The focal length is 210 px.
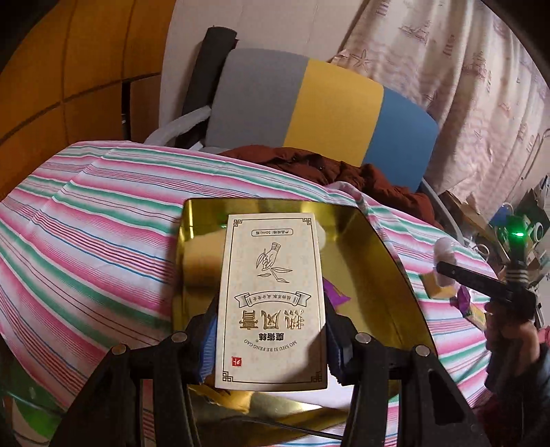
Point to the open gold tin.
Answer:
[385, 274]

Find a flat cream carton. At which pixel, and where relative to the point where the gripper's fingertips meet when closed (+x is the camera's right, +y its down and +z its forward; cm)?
(273, 302), offset (0.2, -0.5, -3.4)

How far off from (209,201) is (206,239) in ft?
0.20

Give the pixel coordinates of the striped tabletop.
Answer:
[85, 241]

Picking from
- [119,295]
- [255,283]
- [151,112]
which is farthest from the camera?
[151,112]

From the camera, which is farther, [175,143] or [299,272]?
[175,143]

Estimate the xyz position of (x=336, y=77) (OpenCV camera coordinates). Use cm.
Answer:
(29.9, -73.5, 71.4)

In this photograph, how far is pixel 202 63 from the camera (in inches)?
30.16

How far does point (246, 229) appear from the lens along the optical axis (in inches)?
4.64

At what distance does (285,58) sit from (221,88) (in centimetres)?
32.9

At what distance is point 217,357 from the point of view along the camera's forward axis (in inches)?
3.32

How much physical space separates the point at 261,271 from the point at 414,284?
1.197ft

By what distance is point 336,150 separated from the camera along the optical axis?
88.3cm

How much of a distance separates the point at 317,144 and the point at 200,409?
988 millimetres

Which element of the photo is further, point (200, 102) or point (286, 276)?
point (200, 102)

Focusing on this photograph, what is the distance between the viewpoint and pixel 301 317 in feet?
0.30

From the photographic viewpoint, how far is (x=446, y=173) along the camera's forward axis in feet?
2.66

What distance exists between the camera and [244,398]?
0.449ft

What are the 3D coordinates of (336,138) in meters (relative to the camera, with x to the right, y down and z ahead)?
(0.303, -0.463, 0.853)

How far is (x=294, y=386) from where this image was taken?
76 mm
